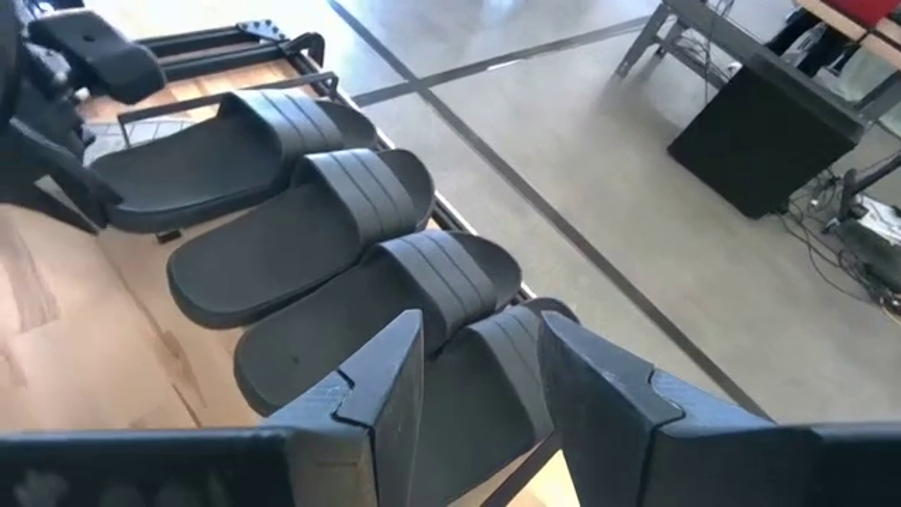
To move the black slide at pixel <255, 265> farther from the middle of the picture, which way would it have to go, right or left? left
If the gripper sweeps from the far left of the camera view to the far right, does it pass the grey slide at pixel <207, 171> before or after passing its current position? before
